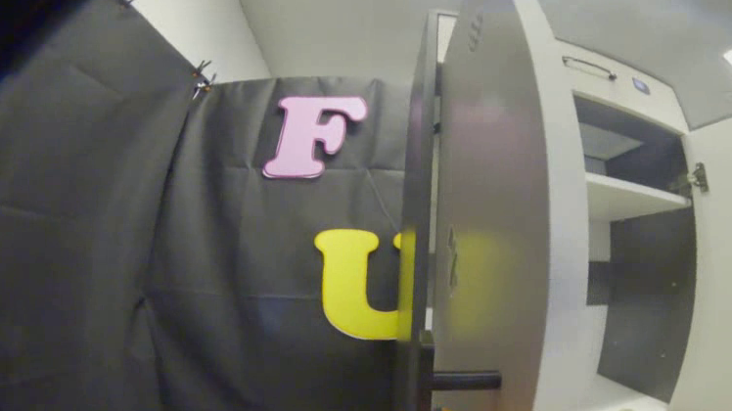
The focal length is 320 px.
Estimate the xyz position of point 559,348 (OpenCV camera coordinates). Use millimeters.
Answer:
(69, 57, 86)

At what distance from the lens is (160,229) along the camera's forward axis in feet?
2.048

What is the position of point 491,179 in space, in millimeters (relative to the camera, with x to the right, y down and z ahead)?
(68, -18, 162)

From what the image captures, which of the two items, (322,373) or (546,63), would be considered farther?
(322,373)

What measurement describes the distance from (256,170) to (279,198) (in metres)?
0.098

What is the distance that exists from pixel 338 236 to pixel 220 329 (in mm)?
349

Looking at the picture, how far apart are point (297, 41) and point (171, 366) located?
200.9 centimetres

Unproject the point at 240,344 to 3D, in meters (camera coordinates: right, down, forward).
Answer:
(-0.284, 0.318, 0.571)

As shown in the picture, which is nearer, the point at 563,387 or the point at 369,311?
the point at 563,387

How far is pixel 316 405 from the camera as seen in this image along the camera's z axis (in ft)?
1.734

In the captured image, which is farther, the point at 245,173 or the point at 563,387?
the point at 245,173

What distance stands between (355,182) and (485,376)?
571 mm

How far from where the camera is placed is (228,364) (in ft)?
1.821

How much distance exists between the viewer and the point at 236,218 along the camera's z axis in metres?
0.646

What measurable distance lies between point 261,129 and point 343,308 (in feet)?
1.625

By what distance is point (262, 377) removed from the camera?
551 millimetres

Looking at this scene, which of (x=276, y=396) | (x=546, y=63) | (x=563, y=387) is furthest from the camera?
(x=276, y=396)

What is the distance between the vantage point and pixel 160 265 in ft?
1.973

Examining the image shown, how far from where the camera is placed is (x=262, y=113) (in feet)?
2.353

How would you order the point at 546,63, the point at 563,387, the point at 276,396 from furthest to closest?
the point at 276,396 → the point at 546,63 → the point at 563,387

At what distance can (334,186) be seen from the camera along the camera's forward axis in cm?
65.7

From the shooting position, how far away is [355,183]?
2.165ft

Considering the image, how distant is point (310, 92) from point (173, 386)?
2.836 feet
